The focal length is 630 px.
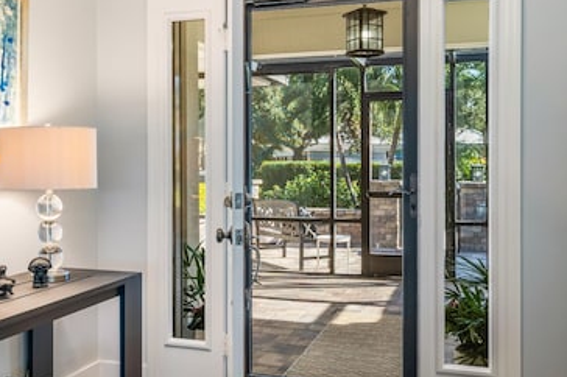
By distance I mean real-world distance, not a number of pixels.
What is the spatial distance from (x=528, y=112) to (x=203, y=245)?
1713 millimetres

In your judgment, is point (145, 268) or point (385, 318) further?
point (385, 318)

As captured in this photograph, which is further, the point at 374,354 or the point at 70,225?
the point at 374,354

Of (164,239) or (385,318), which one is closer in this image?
(164,239)

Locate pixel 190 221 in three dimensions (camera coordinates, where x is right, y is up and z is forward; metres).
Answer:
(-0.50, -0.18, 3.39)

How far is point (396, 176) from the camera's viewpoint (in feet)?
12.7

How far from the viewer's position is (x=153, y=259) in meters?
3.36

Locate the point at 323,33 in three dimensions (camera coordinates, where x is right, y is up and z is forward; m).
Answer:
(0.26, 1.03, 4.21)

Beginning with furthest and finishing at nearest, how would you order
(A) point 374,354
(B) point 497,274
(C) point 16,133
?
(A) point 374,354 → (B) point 497,274 → (C) point 16,133

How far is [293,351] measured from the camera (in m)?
3.97

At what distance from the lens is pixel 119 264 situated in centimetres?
341

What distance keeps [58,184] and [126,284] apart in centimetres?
56

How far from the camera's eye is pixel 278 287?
16.8 ft

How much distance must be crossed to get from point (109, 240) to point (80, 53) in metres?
1.01

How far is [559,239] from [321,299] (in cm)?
230

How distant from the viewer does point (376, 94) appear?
13.1 feet

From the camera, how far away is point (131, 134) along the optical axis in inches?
132

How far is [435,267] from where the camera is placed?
3023 millimetres

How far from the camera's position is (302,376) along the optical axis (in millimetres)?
3528

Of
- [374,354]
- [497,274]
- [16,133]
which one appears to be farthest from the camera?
[374,354]

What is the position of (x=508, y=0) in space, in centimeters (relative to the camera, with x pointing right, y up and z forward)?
(99, 83, 285)

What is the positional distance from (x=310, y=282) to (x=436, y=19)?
259 centimetres

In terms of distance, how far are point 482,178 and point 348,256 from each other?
187cm
